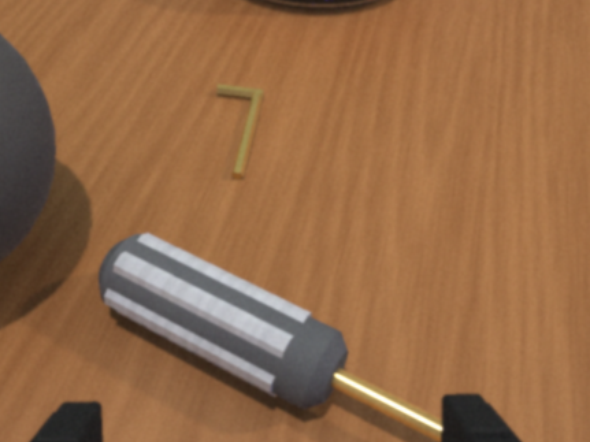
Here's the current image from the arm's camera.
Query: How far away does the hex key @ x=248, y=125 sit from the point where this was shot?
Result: I'd say 0.21 m.
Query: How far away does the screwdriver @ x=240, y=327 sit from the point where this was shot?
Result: I'd say 0.15 m.
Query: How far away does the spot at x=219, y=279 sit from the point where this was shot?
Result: I'd say 0.16 m.
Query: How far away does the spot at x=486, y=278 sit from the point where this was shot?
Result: I'd say 0.18 m.
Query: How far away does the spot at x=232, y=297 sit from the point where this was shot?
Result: I'd say 0.15 m.
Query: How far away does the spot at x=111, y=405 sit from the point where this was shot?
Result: I'd say 0.15 m.
